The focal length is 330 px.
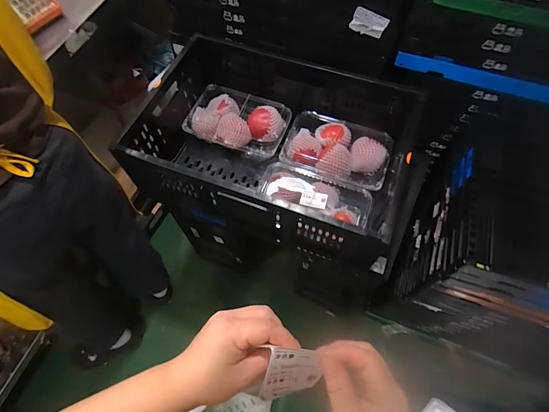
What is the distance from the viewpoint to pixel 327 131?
0.881 metres

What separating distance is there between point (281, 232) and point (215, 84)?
1.619 feet

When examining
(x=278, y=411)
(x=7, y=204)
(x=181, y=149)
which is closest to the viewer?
(x=7, y=204)

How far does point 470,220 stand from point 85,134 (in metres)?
1.192

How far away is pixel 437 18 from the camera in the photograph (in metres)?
0.681

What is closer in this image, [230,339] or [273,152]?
[230,339]

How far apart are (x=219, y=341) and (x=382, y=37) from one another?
2.435ft

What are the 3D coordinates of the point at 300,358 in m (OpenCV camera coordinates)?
(0.024, 0.143, 0.309)

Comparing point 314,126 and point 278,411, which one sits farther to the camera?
point 278,411

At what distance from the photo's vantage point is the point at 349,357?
0.296 m

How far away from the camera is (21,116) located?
56.1 centimetres

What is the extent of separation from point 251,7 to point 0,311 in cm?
90.9

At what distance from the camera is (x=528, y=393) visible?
1118 mm

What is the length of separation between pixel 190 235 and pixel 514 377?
1.227 m

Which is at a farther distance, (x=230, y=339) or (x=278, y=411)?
(x=278, y=411)

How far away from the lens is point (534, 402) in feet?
3.645

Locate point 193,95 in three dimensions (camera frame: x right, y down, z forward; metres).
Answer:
(-0.228, -0.314, 0.933)

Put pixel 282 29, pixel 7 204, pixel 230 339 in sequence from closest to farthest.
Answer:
pixel 230 339 → pixel 7 204 → pixel 282 29

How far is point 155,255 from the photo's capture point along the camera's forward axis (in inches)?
50.93

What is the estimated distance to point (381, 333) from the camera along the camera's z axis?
1.248m

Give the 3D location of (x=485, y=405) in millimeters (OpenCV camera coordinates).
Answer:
(743, 705, 1161)

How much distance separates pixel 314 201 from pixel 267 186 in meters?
0.122

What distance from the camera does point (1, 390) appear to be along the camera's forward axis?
1045mm
